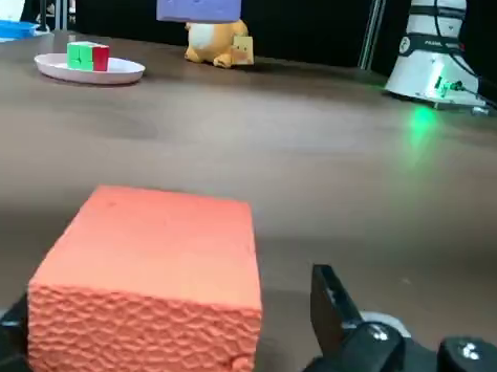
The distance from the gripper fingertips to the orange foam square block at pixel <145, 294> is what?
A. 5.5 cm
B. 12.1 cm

A

